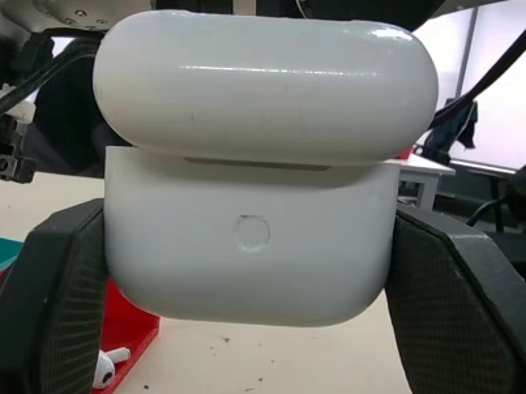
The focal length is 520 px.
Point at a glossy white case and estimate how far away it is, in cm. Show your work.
Position in the image: (252, 176)
Endpoints: (105, 231), (391, 248)
Span in pixels = √((391 − 105)² + (248 − 231)²) = 287 px
Actual span ≈ 4.9 cm
Distance = focal length × actual span / span in pixels = 520 × 4.9 / 287 = 8.9 cm
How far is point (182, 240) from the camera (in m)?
0.086
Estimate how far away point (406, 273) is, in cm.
8.6
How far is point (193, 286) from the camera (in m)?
0.087
